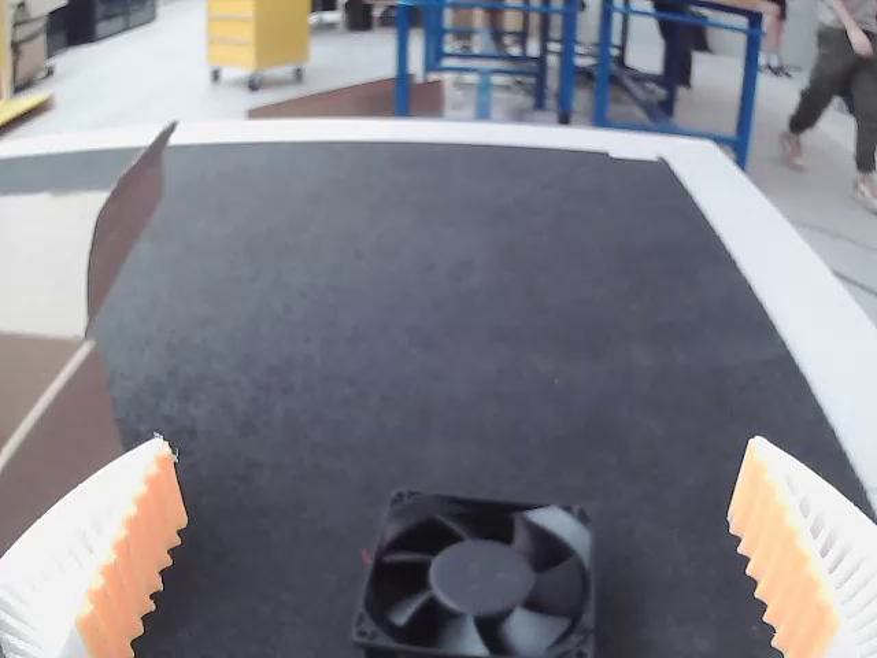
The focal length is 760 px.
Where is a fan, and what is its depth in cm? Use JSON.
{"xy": [470, 576], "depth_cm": 30.0}
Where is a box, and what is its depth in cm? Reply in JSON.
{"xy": [65, 243], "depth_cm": 38.4}
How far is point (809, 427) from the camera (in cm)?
44.1
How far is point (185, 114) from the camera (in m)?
4.31
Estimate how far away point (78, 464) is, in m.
0.32
